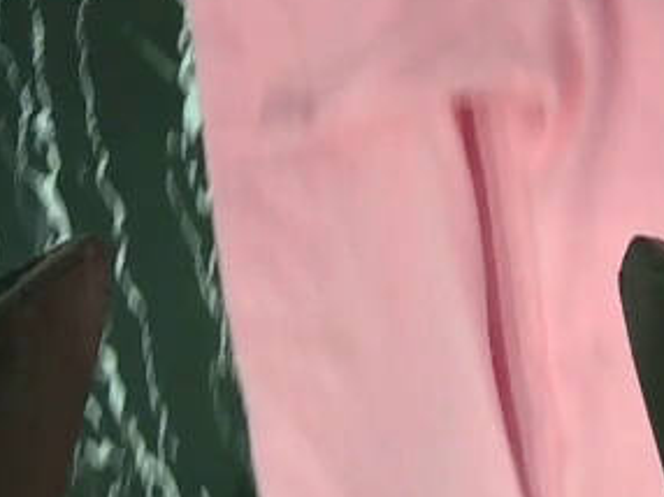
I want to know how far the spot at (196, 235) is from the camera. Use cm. 35.1 centimeters
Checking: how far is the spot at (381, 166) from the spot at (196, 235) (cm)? 8.9 centimeters
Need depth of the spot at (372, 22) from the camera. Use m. 0.283 meters
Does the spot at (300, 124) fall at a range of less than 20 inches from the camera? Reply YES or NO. YES
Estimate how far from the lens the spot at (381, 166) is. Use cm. 29.7 centimeters
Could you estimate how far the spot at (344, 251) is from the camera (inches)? 12.4 inches
